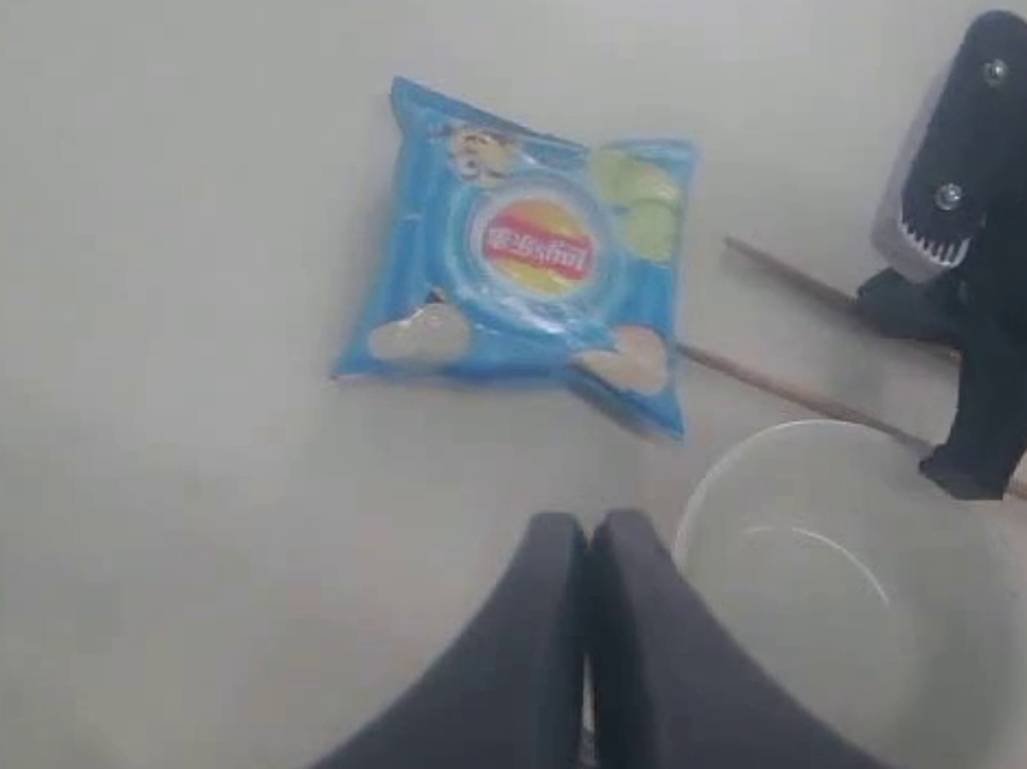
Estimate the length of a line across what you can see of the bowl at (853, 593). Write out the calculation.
Actual span ≈ 12.6 cm
Edge pixels: (730, 449), (1006, 726)
Span in pixels = √((1006 − 730)² + (726 − 449)²) = 391 px
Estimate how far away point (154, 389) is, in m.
0.365
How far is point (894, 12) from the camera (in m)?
0.536
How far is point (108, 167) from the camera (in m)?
0.396
